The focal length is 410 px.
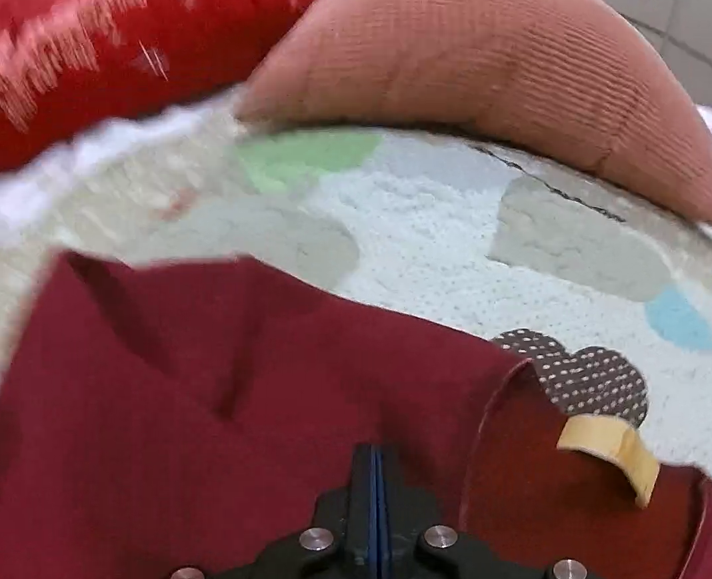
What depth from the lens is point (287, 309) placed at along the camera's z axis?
0.151 meters

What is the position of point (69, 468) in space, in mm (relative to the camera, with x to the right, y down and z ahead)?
(-87, 50, 93)

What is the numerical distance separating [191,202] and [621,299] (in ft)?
0.817

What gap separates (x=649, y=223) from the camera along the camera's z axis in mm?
254

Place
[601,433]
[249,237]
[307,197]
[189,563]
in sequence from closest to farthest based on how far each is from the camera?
[189,563] < [601,433] < [249,237] < [307,197]

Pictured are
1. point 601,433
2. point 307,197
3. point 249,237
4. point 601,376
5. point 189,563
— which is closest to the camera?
point 189,563

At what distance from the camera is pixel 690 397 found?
145 mm

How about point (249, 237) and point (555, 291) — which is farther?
point (249, 237)

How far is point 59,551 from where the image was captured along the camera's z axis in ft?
0.257

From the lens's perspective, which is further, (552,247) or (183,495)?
(552,247)

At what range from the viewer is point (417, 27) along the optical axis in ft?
0.754

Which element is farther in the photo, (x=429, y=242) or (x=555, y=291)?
(x=429, y=242)

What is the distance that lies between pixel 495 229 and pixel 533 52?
0.450ft

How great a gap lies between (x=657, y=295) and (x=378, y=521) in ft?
0.694

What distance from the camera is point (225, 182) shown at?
24.2 centimetres

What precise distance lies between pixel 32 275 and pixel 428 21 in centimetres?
28.5

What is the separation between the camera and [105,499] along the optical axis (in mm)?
91

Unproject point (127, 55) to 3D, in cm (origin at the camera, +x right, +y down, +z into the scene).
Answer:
(-20.4, -22.2, 28.8)

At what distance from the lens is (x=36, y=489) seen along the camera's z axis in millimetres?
87

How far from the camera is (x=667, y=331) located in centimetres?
17.4

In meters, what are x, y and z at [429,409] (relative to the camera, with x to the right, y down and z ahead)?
(0.024, 0.039, 0.128)

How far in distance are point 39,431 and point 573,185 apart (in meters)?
0.327

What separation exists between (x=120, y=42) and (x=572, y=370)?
42.2cm
